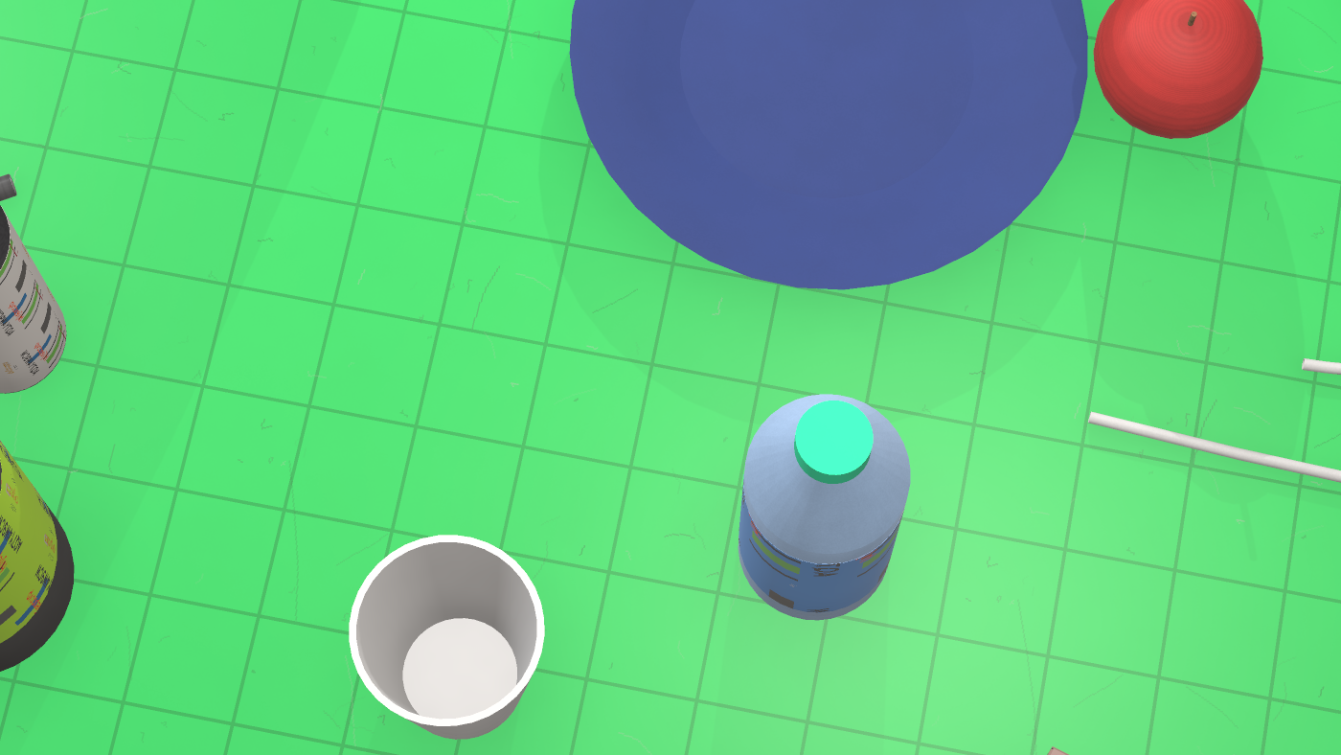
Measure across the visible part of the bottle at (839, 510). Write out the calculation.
Actual span ≈ 6.4 cm
Opposite edges: (742, 489), (900, 524)
Span in pixels = √((900 - 742)² + (524 - 489)²) = 162 px
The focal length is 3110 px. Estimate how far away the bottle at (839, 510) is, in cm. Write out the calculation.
Depth = focal length · actual span / span in pixels = 3110 · 6.4 / 162 = 122.9 cm
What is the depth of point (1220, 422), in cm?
137.7
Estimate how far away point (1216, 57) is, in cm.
135.8
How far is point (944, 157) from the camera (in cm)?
140.8
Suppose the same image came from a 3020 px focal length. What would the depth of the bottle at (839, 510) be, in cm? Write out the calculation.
Depth = focal length · actual span / span in pixels = 3020 · 6.4 / 162 = 119.3 cm
